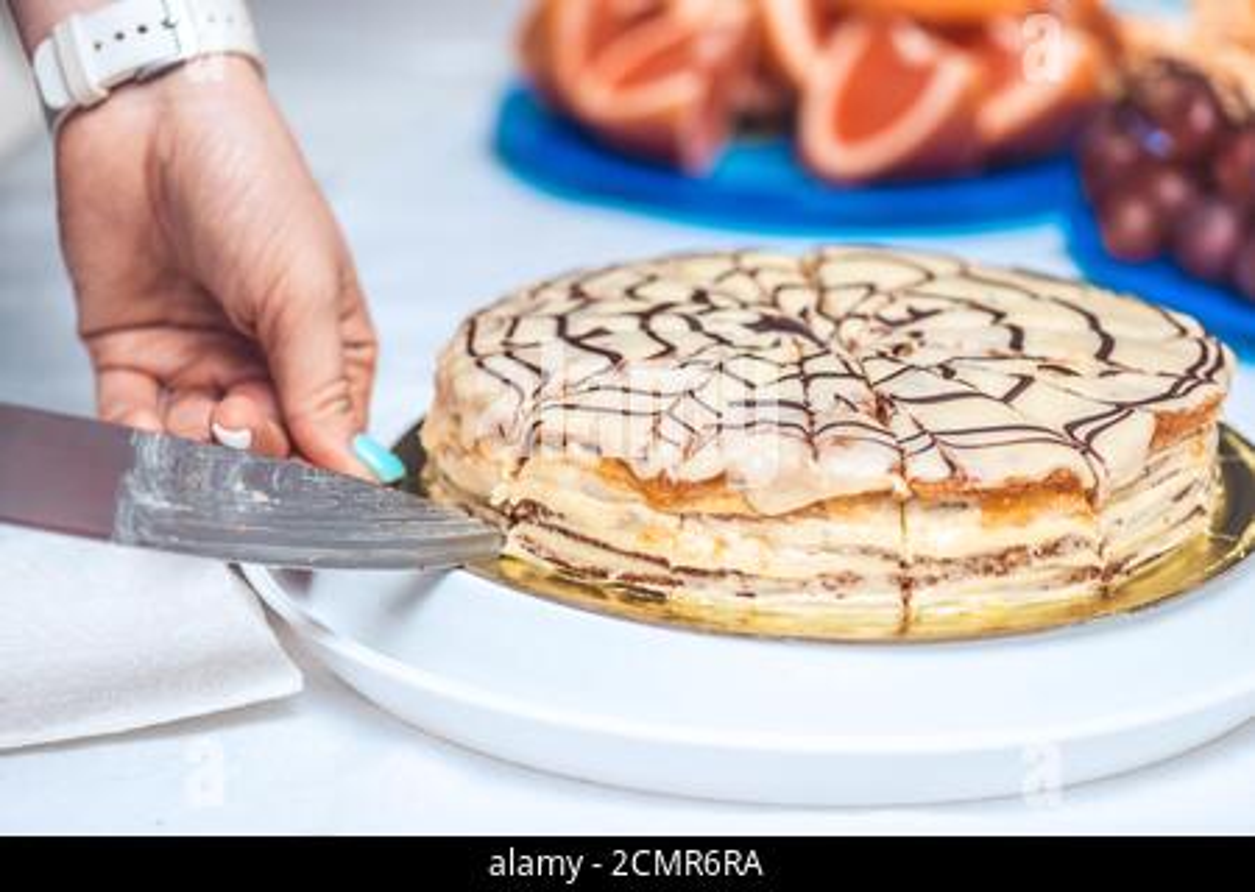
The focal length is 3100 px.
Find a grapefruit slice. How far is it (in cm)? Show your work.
Position in the image: (891, 104)
Edge pixels: (801, 112), (980, 93)
Size in pixels = √((980 − 801)² + (112 − 93)²) = 180 px
Physical size ≈ 7.8 cm
Depth = focal length × physical size ÷ size in pixels = 3100 × 7.8 ÷ 180 = 134.3 cm
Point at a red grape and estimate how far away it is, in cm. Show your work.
Position in the image: (1208, 238)
Edge pixels: (1197, 277), (1222, 199)
Size in pixels = √((1222 − 1197)² + (277 − 199)²) = 82 px
Physical size ≈ 3.1 cm
Depth = focal length × physical size ÷ size in pixels = 3100 × 3.1 ÷ 82 = 117.2 cm
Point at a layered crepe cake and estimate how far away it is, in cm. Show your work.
Position in the image: (835, 433)
Edge pixels: (428, 422), (1214, 444)
Size in pixels = √((1214 − 428)² + (444 − 422)²) = 786 px
Physical size ≈ 22.6 cm
Depth = focal length × physical size ÷ size in pixels = 3100 × 22.6 ÷ 786 = 89.1 cm
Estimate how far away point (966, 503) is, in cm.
86.3
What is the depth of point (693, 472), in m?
0.86
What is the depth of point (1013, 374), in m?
0.92
